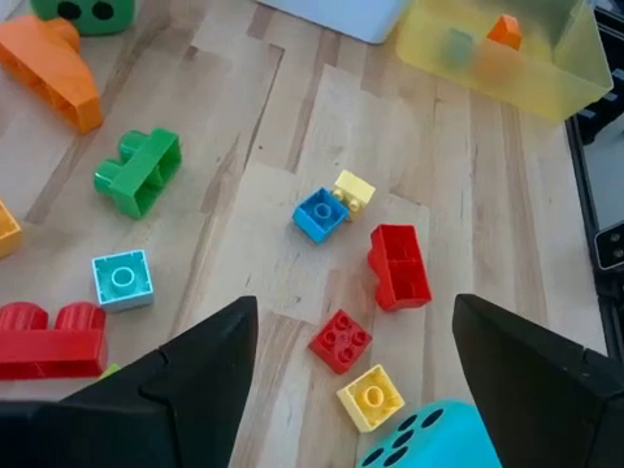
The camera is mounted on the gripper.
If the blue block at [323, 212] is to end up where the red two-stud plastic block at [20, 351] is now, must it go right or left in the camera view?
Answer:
left
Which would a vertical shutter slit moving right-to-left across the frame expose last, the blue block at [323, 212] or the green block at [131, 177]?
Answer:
the green block
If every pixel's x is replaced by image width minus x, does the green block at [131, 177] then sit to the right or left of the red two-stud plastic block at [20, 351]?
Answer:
left
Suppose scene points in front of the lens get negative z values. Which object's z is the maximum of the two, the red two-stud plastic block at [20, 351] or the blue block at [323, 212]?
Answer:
the red two-stud plastic block
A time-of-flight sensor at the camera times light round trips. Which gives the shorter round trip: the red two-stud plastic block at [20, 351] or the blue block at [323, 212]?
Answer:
the red two-stud plastic block
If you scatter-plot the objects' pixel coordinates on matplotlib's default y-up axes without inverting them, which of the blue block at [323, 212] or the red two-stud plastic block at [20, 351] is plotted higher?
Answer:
the red two-stud plastic block
